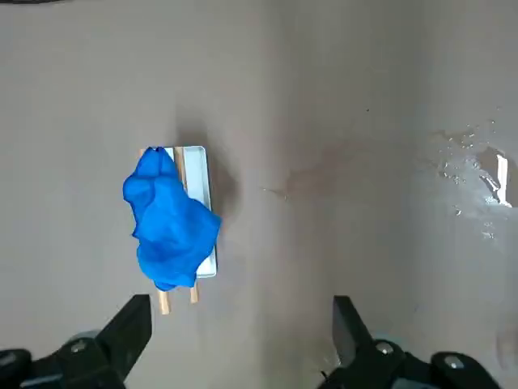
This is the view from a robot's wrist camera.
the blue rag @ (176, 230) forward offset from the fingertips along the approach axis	25.5 cm.
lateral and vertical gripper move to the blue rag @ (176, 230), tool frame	Left 10.6 cm, then down 2.4 cm.
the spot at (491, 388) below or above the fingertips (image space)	Below.
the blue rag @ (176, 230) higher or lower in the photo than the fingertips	Higher.
